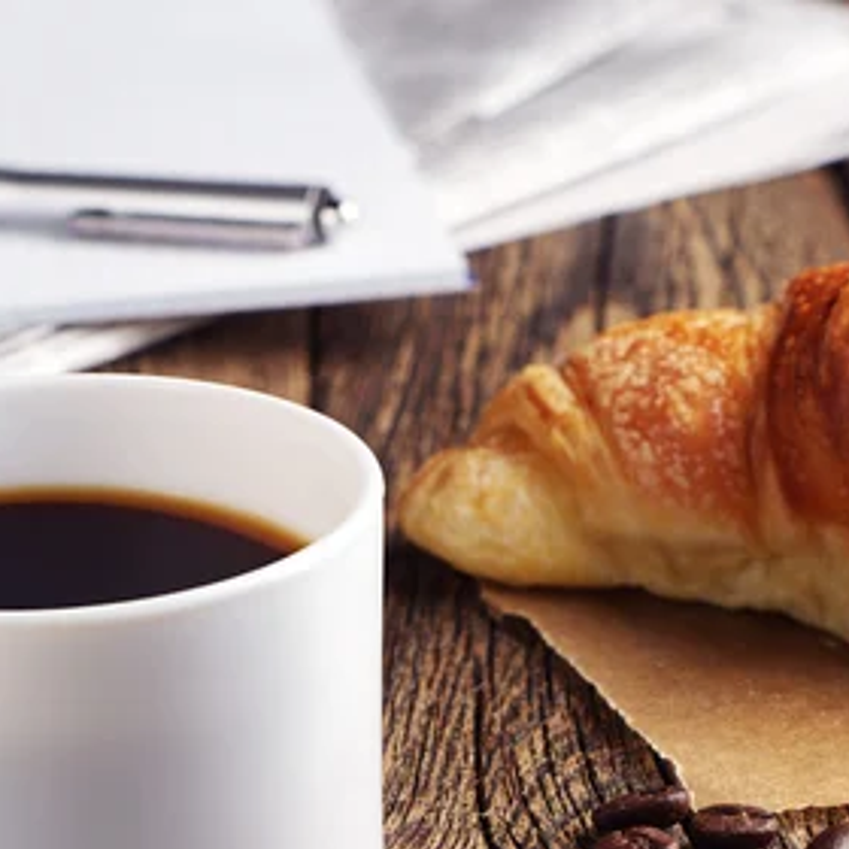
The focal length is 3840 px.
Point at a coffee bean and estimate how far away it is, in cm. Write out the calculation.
Location: (644, 811)
Opposite edges: (592, 817), (689, 802)
Apparent span = sqrt((689 - 592)**2 + (817 - 802)**2) = 98 px
Actual span ~ 1.3 cm
Depth = focal length * actual span / apparent span = 3840 * 1.3 / 98 = 50.9 cm
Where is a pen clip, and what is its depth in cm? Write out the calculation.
Location: (198, 231)
Opposite edges: (68, 222), (325, 234)
Apparent span = sqrt((325 - 68)**2 + (234 - 222)**2) = 257 px
Actual span ~ 4.9 cm
Depth = focal length * actual span / apparent span = 3840 * 4.9 / 257 = 73.2 cm
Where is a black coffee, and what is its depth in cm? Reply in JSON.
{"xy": [37, 550], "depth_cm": 46.7}
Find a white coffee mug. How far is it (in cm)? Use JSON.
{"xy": [50, 747], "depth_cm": 43.1}
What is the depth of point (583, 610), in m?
0.602
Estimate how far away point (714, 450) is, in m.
0.594
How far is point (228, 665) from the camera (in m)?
0.435
